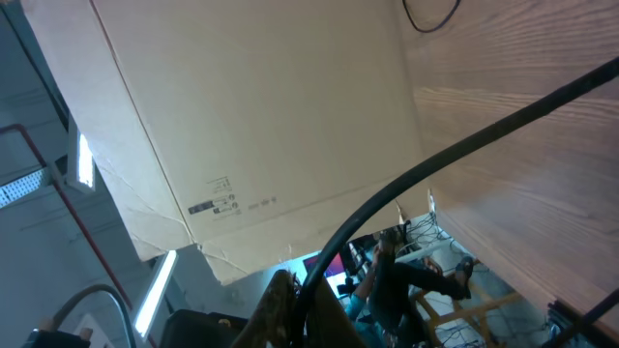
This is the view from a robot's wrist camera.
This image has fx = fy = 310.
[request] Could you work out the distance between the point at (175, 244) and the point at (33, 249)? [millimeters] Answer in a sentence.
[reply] The distance from the point at (175, 244) to the point at (33, 249) is 3016 mm.
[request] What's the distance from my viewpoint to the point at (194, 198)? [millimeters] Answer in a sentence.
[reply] From the look of it, the point at (194, 198) is 830 mm from the camera.
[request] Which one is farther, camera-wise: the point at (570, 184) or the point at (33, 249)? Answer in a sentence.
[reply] Seen from the camera, of the point at (570, 184) and the point at (33, 249) the further one is the point at (33, 249).
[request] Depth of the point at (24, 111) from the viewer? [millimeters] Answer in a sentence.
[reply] The camera depth at the point at (24, 111) is 2999 mm.
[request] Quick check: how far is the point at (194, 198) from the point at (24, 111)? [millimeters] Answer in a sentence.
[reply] The point at (194, 198) and the point at (24, 111) sit about 3320 mm from each other.
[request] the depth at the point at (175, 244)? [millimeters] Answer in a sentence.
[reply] The z-distance from the camera to the point at (175, 244) is 856 mm.
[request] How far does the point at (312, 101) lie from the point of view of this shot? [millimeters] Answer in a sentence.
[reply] From the lens, the point at (312, 101) is about 799 mm away.
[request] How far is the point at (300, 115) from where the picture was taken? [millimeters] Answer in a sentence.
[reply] The point at (300, 115) appears at a camera distance of 804 mm.
